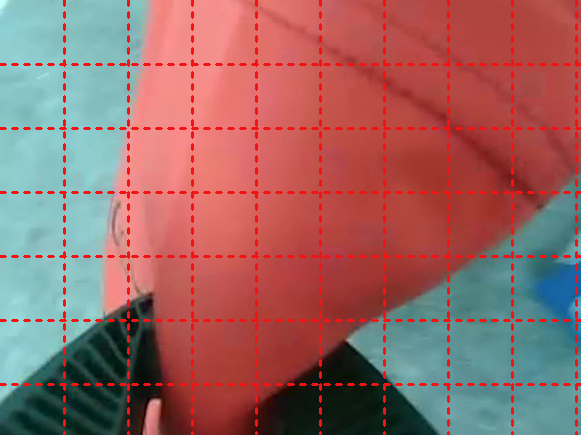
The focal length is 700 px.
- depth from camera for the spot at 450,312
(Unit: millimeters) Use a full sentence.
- Measured from the camera, the spot at 450,312 is 257 mm away.
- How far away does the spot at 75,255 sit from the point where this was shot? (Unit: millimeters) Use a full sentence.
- The spot at 75,255 sits 328 mm from the camera.
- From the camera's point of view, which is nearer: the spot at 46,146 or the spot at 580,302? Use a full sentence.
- Comparing how far the spot at 46,146 and the spot at 580,302 are from the camera, the nearer is the spot at 580,302.
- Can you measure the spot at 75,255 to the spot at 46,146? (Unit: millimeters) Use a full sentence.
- The spot at 75,255 and the spot at 46,146 are 58 mm apart.
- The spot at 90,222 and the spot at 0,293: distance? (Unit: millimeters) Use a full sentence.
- The straight-line distance between the spot at 90,222 and the spot at 0,293 is 64 mm.
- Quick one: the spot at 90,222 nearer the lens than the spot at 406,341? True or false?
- False.
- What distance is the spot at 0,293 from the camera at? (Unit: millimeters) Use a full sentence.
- Relative to the camera, the spot at 0,293 sits at a depth of 345 mm.
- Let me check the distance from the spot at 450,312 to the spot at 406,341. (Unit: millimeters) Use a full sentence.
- The direct distance between the spot at 450,312 and the spot at 406,341 works out to 20 mm.
